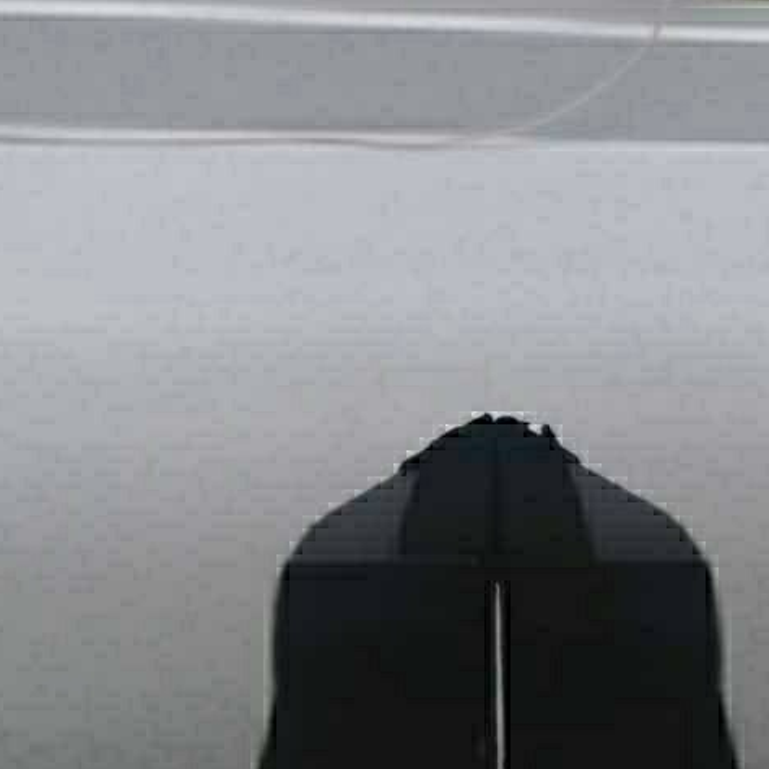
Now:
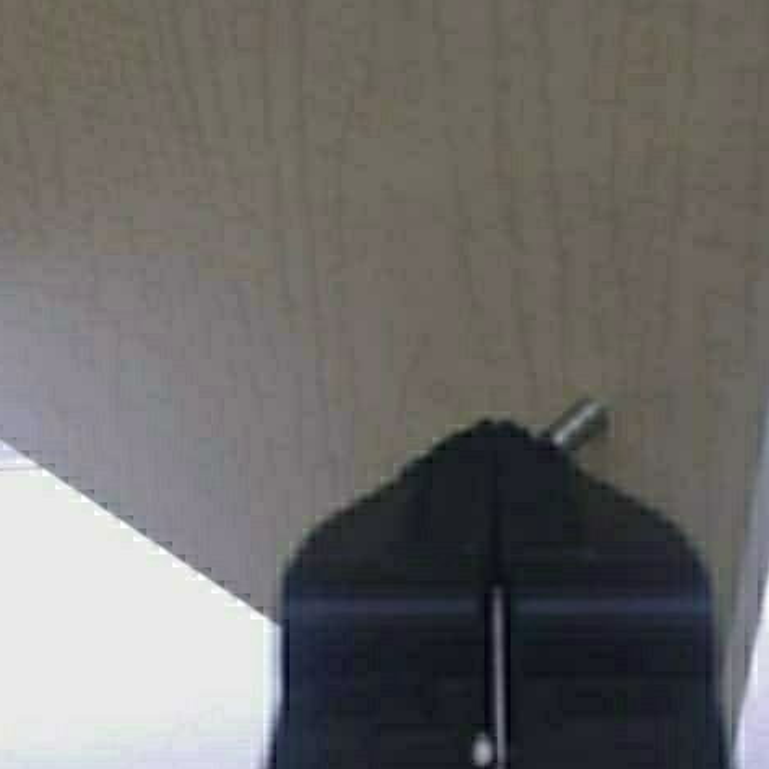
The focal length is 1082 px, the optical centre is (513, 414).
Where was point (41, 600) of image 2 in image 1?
out of view
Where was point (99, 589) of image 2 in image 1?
out of view
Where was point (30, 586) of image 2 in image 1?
out of view
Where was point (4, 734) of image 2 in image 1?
out of view
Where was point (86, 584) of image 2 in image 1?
out of view
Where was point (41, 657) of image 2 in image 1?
out of view
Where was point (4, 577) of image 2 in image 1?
out of view
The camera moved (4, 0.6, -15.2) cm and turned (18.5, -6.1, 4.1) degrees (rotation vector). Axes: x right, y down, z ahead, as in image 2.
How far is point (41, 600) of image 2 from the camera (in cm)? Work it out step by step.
In image 1: out of view, so can't triangulate
Depth ≈ 78.2 cm
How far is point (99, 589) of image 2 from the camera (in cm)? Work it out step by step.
In image 1: out of view, so can't triangulate
Depth ≈ 79.3 cm
